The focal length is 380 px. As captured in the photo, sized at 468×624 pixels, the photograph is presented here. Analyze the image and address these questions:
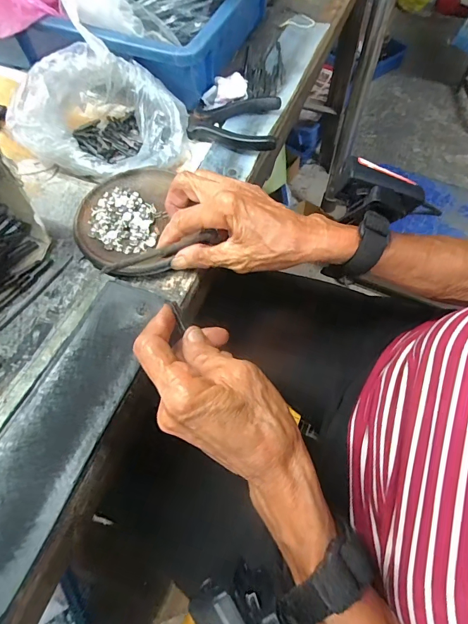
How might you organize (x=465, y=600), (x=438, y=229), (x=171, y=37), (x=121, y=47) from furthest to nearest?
(x=438, y=229) > (x=171, y=37) > (x=121, y=47) > (x=465, y=600)

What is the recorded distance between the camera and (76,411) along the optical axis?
264 millimetres

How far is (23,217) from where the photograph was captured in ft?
1.051

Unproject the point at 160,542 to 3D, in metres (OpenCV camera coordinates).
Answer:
(-0.149, 0.479, 0.851)

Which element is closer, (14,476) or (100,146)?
(14,476)

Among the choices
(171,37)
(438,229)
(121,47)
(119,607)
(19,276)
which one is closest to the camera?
(19,276)

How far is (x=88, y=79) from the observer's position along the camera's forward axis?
35.4cm

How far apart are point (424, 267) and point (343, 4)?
0.487m

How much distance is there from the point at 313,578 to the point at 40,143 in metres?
0.386

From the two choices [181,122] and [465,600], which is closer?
[465,600]

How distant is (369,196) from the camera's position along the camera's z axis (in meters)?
0.282

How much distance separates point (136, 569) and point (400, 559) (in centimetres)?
73.4

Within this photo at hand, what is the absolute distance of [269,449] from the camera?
20.5 centimetres

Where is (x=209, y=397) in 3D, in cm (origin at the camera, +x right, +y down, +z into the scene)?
(-1.2, 4.4, 20.4)

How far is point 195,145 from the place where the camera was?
1.290 feet

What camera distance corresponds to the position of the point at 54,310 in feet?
1.022

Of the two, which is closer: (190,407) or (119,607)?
(190,407)

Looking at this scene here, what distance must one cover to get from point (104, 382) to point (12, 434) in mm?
60

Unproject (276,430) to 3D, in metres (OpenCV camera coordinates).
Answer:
(0.024, 0.063, 0.206)

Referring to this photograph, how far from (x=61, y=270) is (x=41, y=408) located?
118 mm

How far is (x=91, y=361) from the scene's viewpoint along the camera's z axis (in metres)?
0.280

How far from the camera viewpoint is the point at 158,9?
1.273ft

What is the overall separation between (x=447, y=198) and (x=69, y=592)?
48.62 inches
